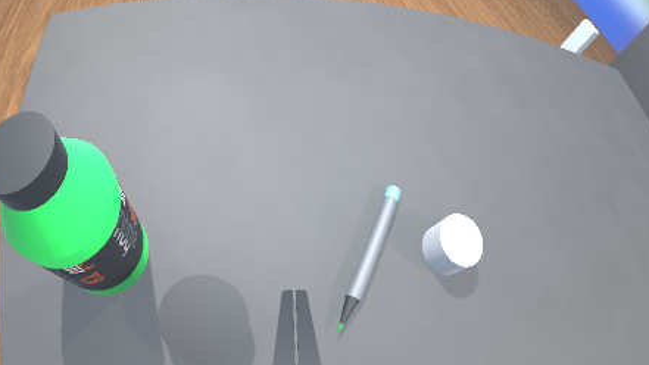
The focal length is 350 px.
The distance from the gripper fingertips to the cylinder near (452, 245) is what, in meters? 0.121 m.
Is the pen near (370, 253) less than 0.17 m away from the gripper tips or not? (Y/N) Y.
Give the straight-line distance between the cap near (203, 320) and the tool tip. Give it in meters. 0.057 m.
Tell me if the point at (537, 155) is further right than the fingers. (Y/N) Y.
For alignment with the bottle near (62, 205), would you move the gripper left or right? Left.
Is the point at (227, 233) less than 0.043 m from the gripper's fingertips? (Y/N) N.
